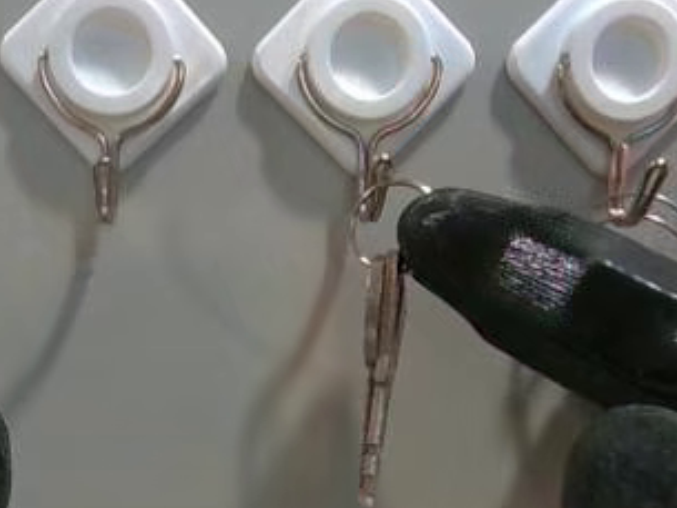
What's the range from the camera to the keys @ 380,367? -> 0.226 meters
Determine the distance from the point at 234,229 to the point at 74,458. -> 0.069 meters
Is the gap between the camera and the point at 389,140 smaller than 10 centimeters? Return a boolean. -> False
